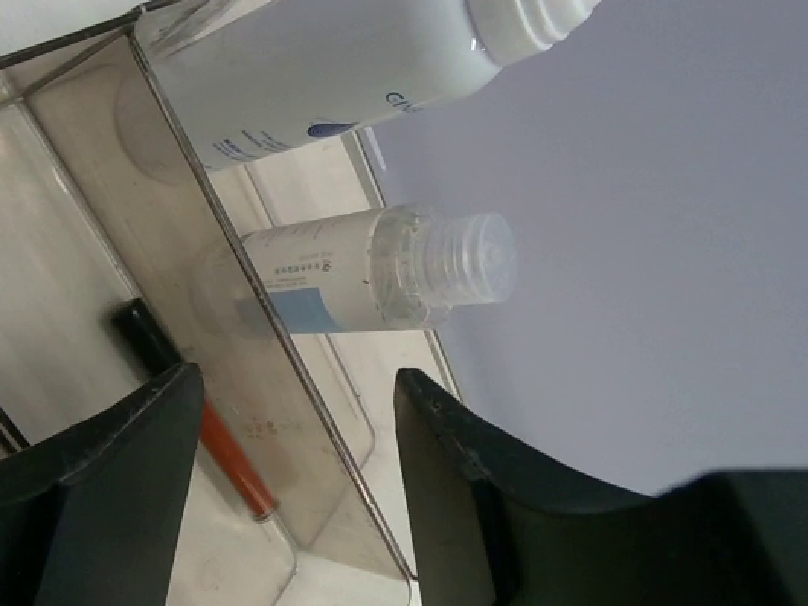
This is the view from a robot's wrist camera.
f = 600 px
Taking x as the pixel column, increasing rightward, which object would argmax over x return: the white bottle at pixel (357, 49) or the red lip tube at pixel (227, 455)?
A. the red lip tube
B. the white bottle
B
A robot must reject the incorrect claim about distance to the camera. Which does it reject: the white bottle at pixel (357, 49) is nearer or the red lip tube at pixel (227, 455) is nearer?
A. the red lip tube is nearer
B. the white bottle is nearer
A
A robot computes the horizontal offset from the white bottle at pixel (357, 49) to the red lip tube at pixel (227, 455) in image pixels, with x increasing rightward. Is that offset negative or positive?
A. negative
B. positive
A
